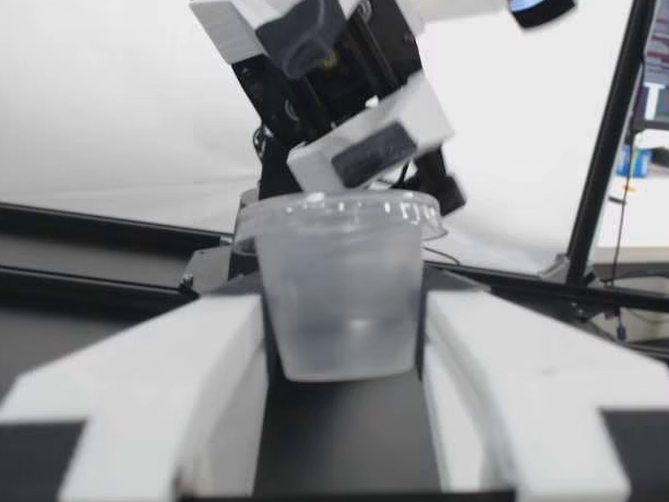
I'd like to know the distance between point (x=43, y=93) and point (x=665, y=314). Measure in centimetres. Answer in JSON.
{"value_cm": 73.5}

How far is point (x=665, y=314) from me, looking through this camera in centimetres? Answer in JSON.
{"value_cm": 76.6}

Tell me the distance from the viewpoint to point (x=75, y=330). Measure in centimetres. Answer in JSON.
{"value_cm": 51.4}

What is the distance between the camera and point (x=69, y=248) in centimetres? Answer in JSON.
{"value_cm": 68.0}

